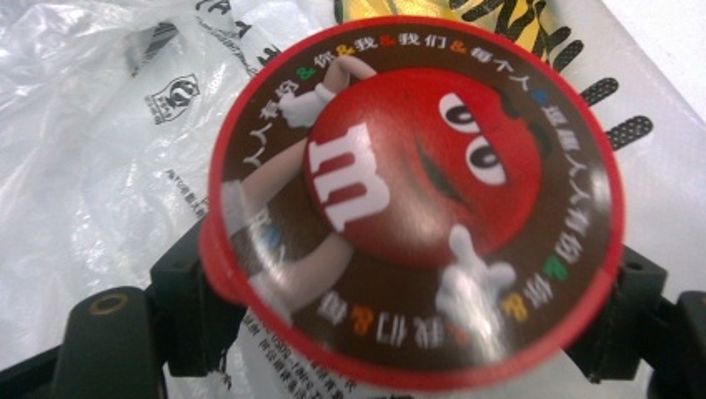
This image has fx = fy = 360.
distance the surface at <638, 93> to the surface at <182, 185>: 13.8cm
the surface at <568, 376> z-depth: 9.7cm
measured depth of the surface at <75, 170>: 12.7cm
